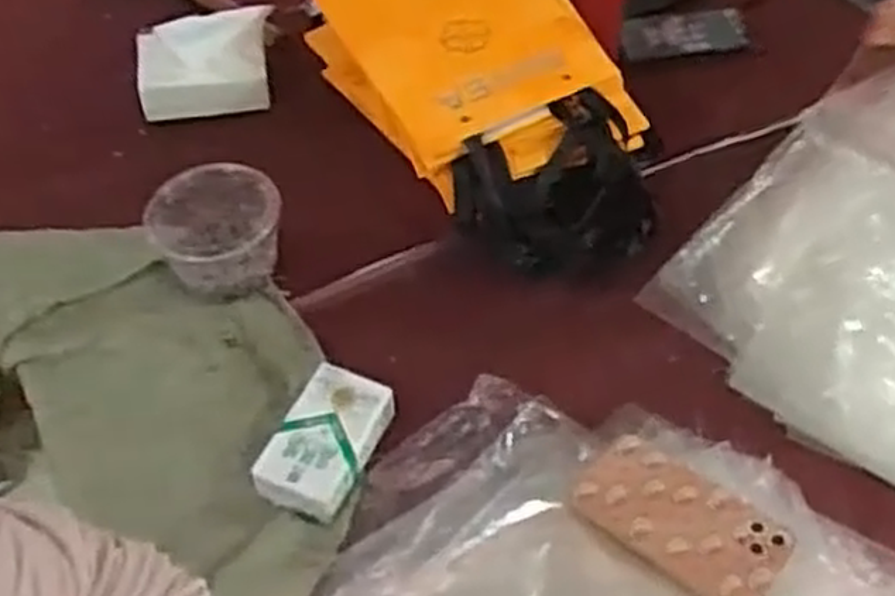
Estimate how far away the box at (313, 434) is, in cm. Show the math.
Edges: (362, 376), (284, 508)
True size: about 12.3 cm
Apparent size = sqrt((362 - 284)^2 + (508 - 376)^2) = 153 px
Focal length: about 1020 px
Depth = focal length * true size / apparent size = 1020 * 12.3 / 153 = 82.0 cm
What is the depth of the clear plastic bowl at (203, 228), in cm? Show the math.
Edges: (142, 224), (279, 224)
True size: about 12.4 cm
Apparent size = 279 - 142 = 137 px
Depth = focal length * true size / apparent size = 1020 * 12.4 / 137 = 92.3 cm
